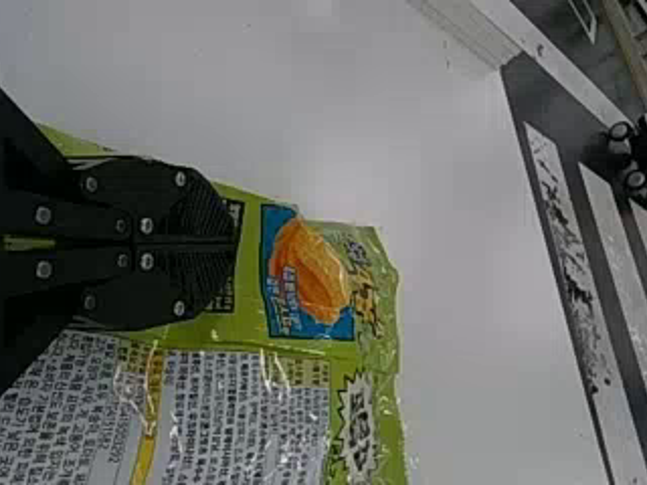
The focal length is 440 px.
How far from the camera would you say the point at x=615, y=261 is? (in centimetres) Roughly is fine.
280
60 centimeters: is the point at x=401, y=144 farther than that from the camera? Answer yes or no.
no
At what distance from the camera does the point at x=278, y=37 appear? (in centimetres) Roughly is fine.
37
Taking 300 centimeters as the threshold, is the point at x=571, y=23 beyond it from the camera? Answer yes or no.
yes
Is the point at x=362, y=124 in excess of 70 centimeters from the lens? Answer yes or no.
no
